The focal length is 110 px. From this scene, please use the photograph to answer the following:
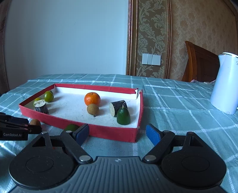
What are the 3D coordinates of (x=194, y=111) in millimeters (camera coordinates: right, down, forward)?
(243, 39, 290)

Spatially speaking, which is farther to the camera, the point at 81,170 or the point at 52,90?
the point at 52,90

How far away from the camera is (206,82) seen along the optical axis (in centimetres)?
91.3

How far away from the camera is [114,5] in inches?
26.08

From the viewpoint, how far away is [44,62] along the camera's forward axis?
0.775 meters

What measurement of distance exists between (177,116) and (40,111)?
35.3 centimetres

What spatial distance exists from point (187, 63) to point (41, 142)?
3.929ft

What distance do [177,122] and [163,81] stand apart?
1.249ft

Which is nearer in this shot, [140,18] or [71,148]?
[71,148]

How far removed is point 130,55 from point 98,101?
628 mm

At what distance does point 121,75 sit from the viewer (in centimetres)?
62.5

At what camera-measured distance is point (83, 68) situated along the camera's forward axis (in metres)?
0.863

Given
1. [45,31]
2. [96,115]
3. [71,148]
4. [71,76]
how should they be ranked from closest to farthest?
[71,148]
[96,115]
[71,76]
[45,31]

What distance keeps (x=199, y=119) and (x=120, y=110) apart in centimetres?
22.8

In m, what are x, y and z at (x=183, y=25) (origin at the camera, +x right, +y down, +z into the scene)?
(0.676, -0.754, 0.804)

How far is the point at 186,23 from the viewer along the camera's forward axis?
0.799m

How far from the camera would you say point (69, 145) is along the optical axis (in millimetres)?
68

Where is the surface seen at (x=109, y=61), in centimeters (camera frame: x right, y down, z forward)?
(-6.5, -30.5, 87.2)

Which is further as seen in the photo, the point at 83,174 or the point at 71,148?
the point at 71,148

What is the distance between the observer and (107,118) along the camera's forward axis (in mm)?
251

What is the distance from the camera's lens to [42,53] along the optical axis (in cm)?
73.7

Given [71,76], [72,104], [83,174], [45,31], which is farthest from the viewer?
[45,31]

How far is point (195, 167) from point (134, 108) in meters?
0.256
